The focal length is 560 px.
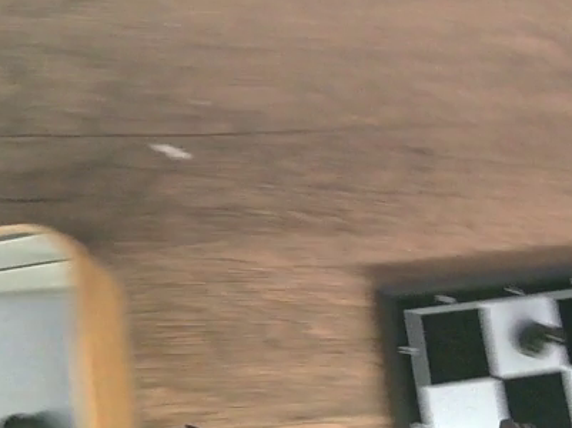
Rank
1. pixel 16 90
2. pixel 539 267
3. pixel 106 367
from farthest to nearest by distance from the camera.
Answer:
pixel 16 90, pixel 539 267, pixel 106 367

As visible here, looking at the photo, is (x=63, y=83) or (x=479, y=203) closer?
(x=479, y=203)

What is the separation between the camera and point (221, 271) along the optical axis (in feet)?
0.848

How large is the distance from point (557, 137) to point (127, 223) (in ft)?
0.711

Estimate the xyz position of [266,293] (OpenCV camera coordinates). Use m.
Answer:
(-0.009, 0.036, 0.255)

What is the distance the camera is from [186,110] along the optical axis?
284 millimetres

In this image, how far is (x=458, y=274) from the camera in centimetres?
25.6

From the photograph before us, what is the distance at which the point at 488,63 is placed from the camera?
11.48 inches

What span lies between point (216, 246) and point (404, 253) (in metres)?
0.088

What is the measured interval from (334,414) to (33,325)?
0.135 m

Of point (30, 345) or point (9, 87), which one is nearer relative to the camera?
point (30, 345)

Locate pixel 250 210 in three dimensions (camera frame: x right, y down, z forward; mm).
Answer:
(-16, -1, 268)

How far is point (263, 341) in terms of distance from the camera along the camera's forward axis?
24.8cm

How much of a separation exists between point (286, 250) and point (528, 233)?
0.388 feet

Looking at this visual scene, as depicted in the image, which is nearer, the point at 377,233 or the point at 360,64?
the point at 377,233

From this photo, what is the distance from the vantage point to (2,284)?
254mm

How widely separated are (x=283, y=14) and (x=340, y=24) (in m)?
0.030

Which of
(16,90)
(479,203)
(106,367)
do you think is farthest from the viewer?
(16,90)

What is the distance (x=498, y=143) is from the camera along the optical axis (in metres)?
0.277

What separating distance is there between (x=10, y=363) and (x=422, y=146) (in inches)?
8.30

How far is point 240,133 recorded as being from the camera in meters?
0.280

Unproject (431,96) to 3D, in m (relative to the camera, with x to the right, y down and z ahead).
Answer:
(0.075, -0.060, 0.286)

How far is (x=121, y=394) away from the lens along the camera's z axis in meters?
0.226
